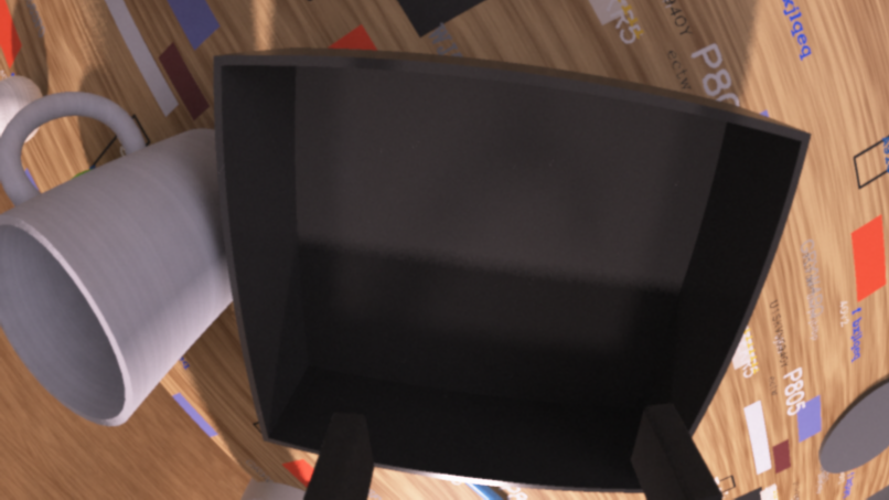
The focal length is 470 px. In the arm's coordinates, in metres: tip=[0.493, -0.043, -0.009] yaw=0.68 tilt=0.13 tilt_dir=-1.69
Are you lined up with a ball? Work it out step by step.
Ball: at (15, 98)
Going straight down, the gripper lands at: (510, 294)
Error right in the image ≈ -0.252 m
Error up in the image ≈ 0.110 m
Image right, in the arm's axes = (cos(yaw), sin(yaw)) = (cos(0.68), sin(0.68)) = (0.778, 0.629)
Image up, in the arm's axes = (-sin(yaw), cos(yaw)) = (-0.629, 0.778)
Move = error right × image right + error up × image up = -0.252 × (0.778, 0.629) + 0.110 × (-0.629, 0.778) = (-0.265, -0.073) m
Target = tip + move = (0.493, -0.043) + (-0.265, -0.073) = (0.228, -0.116) m
Distance to move = √((-0.265)² + (-0.073)²) = 0.275 m
Lined up (within 0.02 m)? 0.275 ≥ 0.02, so no
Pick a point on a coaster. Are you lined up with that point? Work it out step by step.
Coaster: at (869, 424)
Going straight down, the gripper lands at: (510, 294)
Error right in the image ≈ 0.258 m
Error up in the image ≈ -0.107 m
Image right, in the arm's axes = (cos(yaw), sin(yaw)) = (cos(0.68), sin(0.68)) = (0.778, 0.629)
Image up, in the arm's axes = (-sin(yaw), cos(yaw)) = (-0.629, 0.778)
Move = error right × image right + error up × image up = 0.258 × (0.778, 0.629) + (-0.107) × (-0.629, 0.778) = (0.268, 0.079) m
Target = tip + move = (0.493, -0.043) + (0.268, 0.079) = (0.761, 0.036) m
Distance to move = √(0.268² + 0.079²) = 0.279 m
Lined up (within 0.02 m)? 0.279 ≥ 0.02, so no
